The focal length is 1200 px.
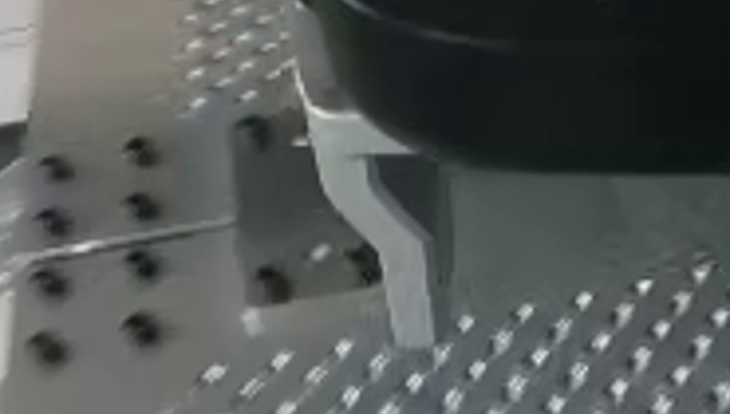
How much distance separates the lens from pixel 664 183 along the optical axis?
0.419m

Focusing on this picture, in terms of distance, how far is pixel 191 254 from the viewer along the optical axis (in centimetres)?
42.6

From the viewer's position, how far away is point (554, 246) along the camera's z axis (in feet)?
1.327

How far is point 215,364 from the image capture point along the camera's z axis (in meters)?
0.388

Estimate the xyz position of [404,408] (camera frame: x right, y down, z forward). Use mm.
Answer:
(12, 61, 363)

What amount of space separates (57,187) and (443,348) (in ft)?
0.543

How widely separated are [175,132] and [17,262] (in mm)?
79

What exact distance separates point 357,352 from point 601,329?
78mm

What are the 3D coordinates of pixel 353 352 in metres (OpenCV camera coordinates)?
(-0.004, 0.046, 0.383)

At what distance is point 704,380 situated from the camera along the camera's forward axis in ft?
1.157

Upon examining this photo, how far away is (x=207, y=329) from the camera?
1.310 feet

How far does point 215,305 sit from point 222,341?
16 mm

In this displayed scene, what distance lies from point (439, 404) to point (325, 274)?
6.6 cm

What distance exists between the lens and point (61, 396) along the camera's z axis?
1.271 ft

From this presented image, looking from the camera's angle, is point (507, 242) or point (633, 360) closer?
point (633, 360)

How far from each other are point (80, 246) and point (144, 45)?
118 mm

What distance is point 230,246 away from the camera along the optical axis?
426 millimetres

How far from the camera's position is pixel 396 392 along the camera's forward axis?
14.51 inches

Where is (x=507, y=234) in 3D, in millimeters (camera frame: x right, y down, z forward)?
(49, 9, 412)
